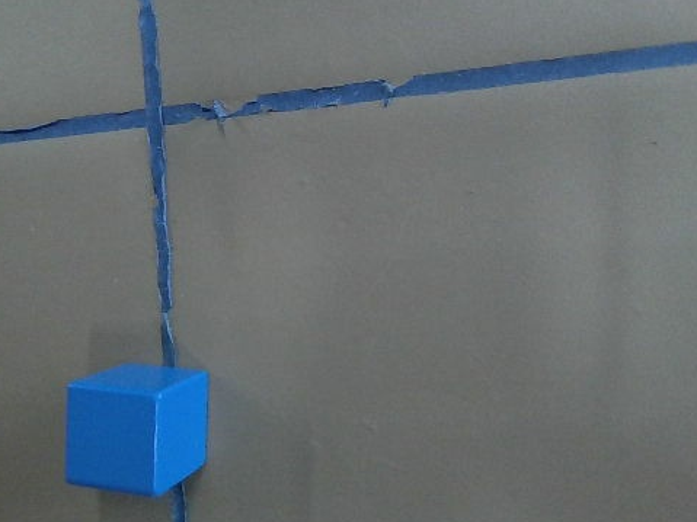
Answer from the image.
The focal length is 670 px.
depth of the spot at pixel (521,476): 31.8 cm
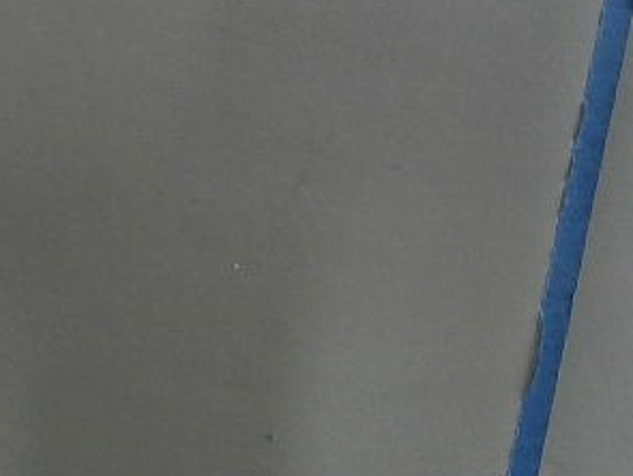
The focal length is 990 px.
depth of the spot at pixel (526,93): 32.3 cm
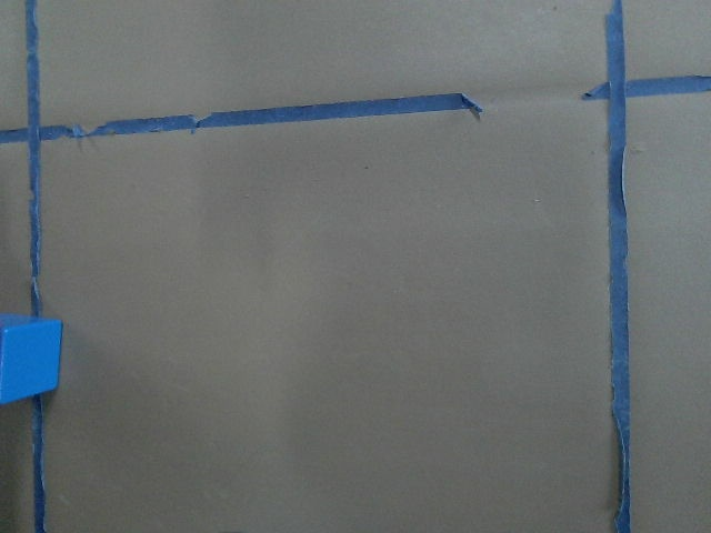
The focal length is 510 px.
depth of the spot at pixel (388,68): 32.7 cm
